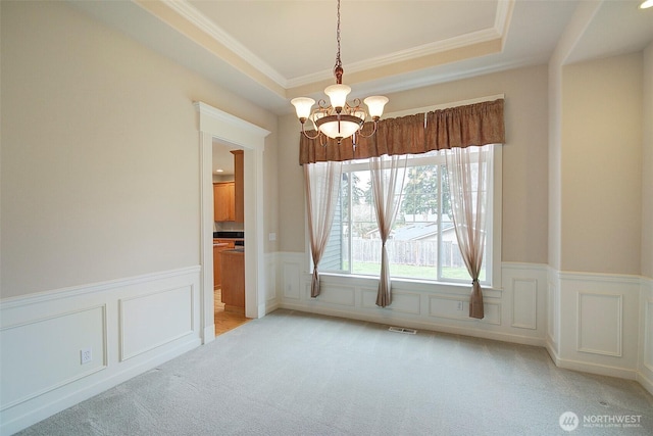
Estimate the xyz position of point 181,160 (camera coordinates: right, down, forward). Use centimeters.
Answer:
(-154, -60, 309)

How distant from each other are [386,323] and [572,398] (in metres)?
1.98

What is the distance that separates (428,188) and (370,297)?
1.66 metres

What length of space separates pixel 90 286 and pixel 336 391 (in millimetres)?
2159

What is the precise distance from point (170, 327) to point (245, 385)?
107 cm

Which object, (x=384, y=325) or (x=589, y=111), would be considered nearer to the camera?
(x=589, y=111)

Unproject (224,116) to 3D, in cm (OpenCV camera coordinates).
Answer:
(-124, -123, 356)

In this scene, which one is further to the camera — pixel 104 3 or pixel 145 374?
pixel 145 374

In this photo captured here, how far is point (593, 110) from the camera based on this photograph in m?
2.64

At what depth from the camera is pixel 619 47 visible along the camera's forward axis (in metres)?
2.46

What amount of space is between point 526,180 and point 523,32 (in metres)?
1.46

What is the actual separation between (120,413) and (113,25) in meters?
3.09

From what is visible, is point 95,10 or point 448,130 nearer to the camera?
point 95,10

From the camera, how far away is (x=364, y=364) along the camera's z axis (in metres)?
2.86

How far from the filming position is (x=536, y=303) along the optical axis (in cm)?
322

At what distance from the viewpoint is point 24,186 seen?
199cm

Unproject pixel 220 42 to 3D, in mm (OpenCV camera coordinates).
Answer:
(-1081, -1796, 2990)

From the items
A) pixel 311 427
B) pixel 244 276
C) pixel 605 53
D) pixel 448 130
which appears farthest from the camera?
pixel 244 276

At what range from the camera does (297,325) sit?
389 centimetres

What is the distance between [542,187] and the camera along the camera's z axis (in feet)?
10.4

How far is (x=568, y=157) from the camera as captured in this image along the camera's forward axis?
2713 millimetres

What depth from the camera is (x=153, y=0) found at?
2.36 meters

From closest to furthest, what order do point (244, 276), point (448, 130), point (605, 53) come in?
point (605, 53) < point (448, 130) < point (244, 276)
